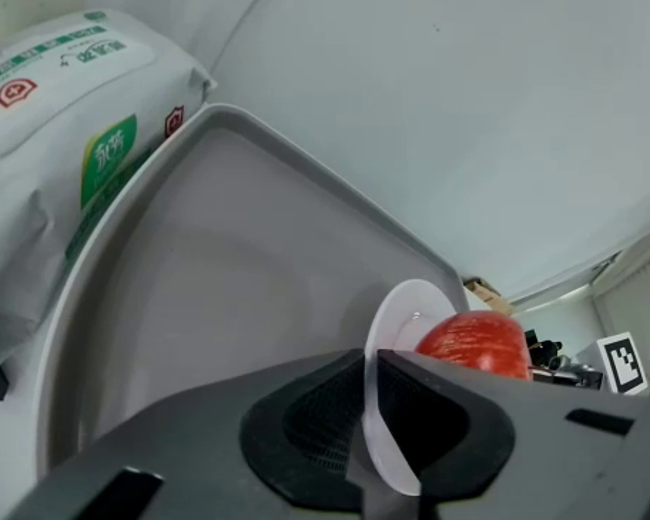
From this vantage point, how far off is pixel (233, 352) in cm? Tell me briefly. The camera's distance to pixel (233, 352) comes out to 9.7 cm.
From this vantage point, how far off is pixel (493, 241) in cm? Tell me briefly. The camera's distance to pixel (493, 241) comes out to 54.9 cm.
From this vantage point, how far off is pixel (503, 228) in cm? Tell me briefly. The camera's distance to pixel (503, 228) comes out to 48.8 cm.
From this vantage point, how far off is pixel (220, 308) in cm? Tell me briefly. The camera's distance to pixel (220, 308) comes out to 10.1 cm.
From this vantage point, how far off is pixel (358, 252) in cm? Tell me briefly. The camera's distance to pixel (358, 252) comes out to 18.9 cm.
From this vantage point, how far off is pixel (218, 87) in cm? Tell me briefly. The camera's distance to pixel (218, 87) comes out to 22.6 cm.
